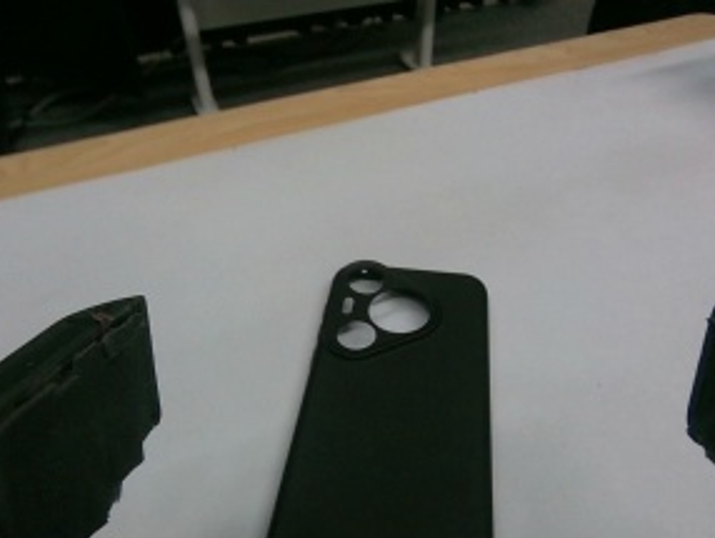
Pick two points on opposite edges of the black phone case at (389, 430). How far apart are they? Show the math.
Real size ≈ 7.5 cm
Opposite edges: (296, 430), (488, 430)
Apparent size = 488 − 296 = 192 px
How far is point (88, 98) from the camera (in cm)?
175.7
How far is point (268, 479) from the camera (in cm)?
20.9
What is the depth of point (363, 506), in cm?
19.1
